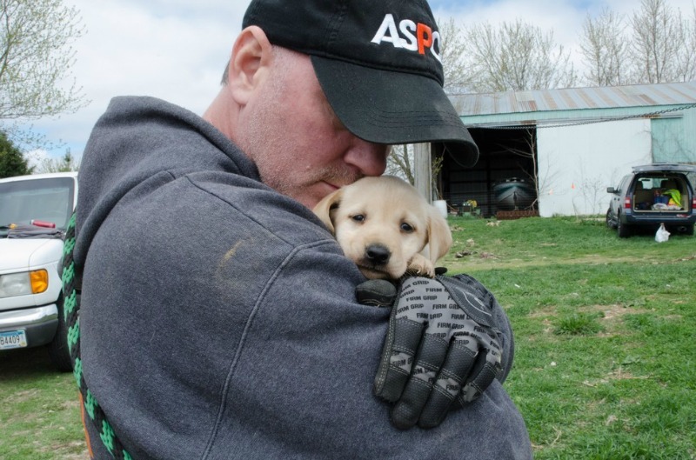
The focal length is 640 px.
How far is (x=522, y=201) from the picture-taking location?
28500 millimetres

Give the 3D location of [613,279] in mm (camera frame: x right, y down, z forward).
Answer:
(4237, 791, 10141)

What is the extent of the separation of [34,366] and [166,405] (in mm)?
7289

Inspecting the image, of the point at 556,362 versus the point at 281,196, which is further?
the point at 556,362

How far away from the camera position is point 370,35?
1.56m

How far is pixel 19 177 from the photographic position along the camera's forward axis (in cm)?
802

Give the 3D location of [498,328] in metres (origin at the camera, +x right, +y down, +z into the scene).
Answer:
(0.41, 0.27, 1.73)

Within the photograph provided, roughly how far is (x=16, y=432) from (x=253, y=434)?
16.7 feet

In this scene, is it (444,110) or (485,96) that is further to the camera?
(485,96)

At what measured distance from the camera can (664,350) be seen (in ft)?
20.1

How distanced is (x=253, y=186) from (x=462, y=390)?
67 cm

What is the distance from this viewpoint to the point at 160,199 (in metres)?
1.31

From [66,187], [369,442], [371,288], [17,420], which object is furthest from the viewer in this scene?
[66,187]

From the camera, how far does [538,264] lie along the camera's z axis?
1356cm

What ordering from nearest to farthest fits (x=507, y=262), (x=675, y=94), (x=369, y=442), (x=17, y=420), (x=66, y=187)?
(x=369, y=442) < (x=17, y=420) < (x=66, y=187) < (x=507, y=262) < (x=675, y=94)

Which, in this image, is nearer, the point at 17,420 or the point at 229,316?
the point at 229,316

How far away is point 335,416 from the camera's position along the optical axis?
118 centimetres

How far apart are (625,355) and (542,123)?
2221 centimetres

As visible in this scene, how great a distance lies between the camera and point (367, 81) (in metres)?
1.57

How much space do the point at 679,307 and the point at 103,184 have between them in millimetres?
7851

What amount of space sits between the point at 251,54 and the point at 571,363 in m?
5.20

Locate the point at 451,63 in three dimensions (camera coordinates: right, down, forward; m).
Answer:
(6.11, -9.76, 37.38)

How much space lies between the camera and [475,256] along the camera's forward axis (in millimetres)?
15812
